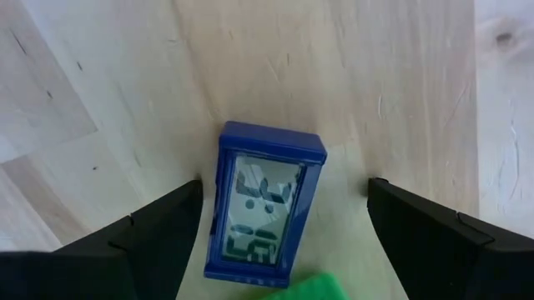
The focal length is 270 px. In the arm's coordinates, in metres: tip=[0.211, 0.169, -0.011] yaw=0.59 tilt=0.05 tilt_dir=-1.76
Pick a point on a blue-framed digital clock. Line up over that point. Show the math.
Blue-framed digital clock: at (262, 204)
Where the gripper would land: (292, 194)
Error right in the picture ≈ -0.012 m
Error up in the picture ≈ 0.001 m
Picture right, in the arm's axes = (cos(yaw), sin(yaw)) = (cos(0.59), sin(0.59)) = (0.831, 0.556)
Picture up, in the arm's axes = (-sin(yaw), cos(yaw)) = (-0.556, 0.831)
Move = error right · picture right + error up · picture up = -0.012 · (0.831, 0.556) + 0.001 · (-0.556, 0.831) = (-0.011, -0.006) m
Target = tip + move = (0.211, 0.169) + (-0.011, -0.006) = (0.200, 0.163) m
Length of the move = √((-0.011)² + (-0.006)²) = 0.013 m
Already lined up (within 0.02 m)? 0.013 < 0.02, so yes
